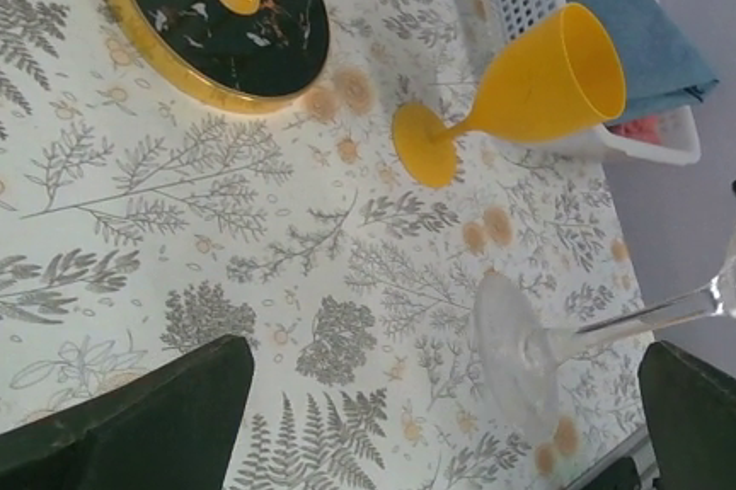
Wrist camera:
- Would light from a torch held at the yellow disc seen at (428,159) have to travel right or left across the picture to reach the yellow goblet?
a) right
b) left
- a) right
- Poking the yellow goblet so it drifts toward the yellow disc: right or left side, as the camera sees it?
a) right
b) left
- a) right
